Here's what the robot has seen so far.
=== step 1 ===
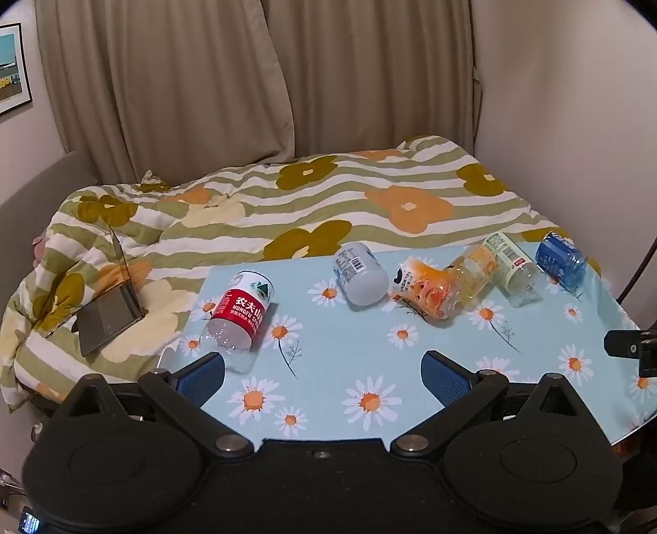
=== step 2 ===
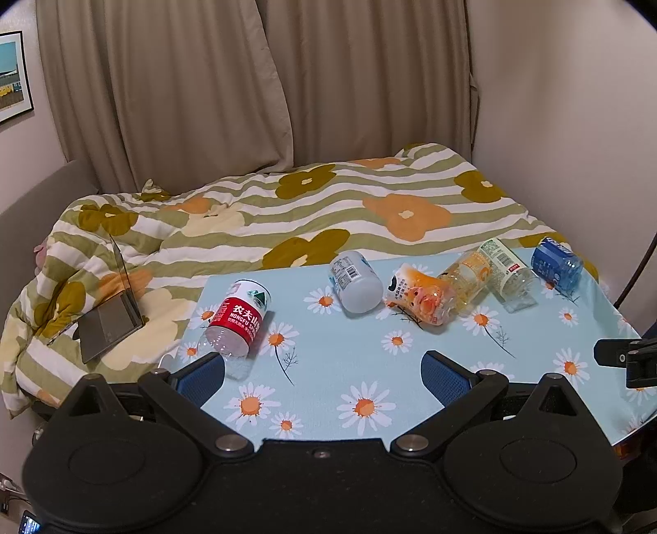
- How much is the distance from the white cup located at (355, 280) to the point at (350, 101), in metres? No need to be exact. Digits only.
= 1.31
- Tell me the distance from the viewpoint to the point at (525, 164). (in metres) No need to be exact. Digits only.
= 1.00
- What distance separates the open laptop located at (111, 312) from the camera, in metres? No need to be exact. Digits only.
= 0.79
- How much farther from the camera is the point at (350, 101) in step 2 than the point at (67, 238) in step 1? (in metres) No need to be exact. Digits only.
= 0.54
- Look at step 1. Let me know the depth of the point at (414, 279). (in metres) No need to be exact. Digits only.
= 0.38
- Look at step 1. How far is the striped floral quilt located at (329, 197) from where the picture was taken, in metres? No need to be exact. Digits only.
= 1.01
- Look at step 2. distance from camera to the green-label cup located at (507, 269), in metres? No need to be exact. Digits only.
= 0.39
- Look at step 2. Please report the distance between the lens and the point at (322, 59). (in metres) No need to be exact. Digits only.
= 1.17
